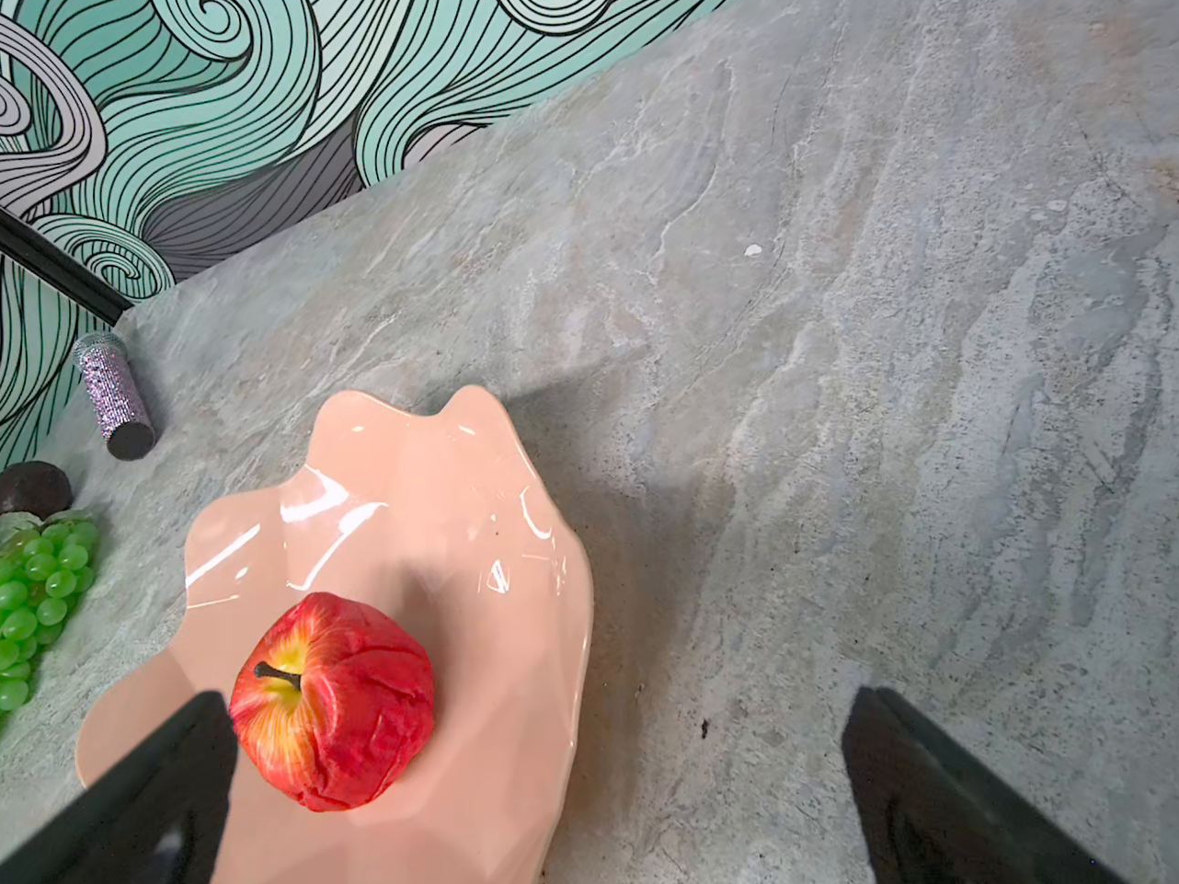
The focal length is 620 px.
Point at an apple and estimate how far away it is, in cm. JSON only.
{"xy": [332, 694], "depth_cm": 21.9}
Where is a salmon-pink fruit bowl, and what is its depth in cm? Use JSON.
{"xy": [412, 522], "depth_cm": 31.1}
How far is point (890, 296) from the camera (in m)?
0.270
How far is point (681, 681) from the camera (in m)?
0.228
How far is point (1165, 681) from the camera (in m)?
0.167
